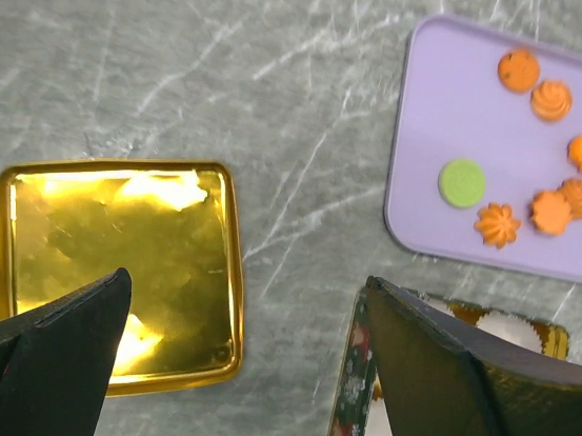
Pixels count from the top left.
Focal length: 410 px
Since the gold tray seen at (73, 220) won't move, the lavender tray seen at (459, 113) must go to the left in the image to meet it.
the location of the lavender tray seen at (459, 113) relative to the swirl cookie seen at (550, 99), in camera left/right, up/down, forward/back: 9 centimeters to the left, 2 centimeters down and 1 centimeter back
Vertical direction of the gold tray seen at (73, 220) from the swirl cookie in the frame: down
